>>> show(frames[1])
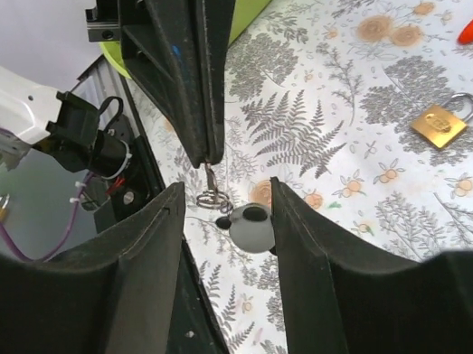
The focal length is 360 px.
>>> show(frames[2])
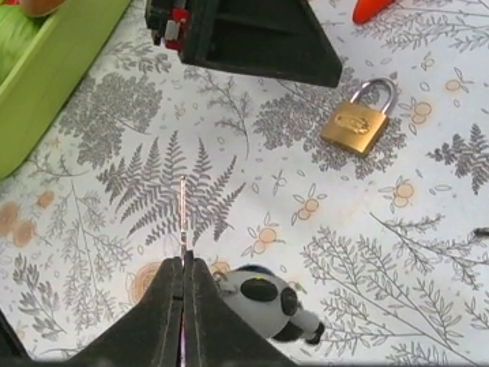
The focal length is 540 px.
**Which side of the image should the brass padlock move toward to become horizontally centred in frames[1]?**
left

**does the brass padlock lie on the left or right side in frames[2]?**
right

